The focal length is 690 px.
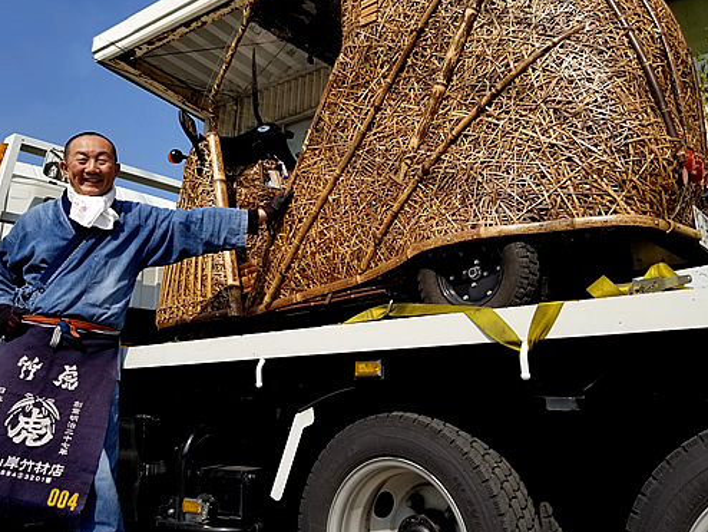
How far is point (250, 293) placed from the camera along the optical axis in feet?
12.7

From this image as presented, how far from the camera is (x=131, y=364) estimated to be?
356 cm

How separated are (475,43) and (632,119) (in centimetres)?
75

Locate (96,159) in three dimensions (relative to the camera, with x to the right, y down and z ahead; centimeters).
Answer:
(-108, -44, 283)

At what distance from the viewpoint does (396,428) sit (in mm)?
2651

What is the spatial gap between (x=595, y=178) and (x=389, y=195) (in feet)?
2.99

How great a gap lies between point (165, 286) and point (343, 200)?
5.54 ft

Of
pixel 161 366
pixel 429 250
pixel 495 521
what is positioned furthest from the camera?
pixel 161 366

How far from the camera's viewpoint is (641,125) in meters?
2.70

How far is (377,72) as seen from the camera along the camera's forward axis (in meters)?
3.32

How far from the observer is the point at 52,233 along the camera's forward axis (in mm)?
2816

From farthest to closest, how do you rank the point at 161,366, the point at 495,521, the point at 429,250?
the point at 161,366, the point at 429,250, the point at 495,521

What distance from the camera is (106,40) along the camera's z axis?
4.91 meters

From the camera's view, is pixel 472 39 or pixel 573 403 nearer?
pixel 573 403

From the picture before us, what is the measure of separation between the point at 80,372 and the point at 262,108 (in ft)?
20.7

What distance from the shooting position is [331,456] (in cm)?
280

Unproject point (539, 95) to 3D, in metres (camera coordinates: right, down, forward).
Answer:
(0.75, -0.69, 2.78)

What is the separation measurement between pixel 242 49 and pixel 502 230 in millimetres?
5059

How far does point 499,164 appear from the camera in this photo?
279 centimetres

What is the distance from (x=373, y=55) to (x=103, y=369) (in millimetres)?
1922

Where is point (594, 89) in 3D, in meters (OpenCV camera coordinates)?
(0.95, -0.70, 2.71)

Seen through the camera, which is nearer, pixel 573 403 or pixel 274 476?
pixel 573 403

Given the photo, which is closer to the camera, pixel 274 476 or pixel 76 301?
pixel 76 301
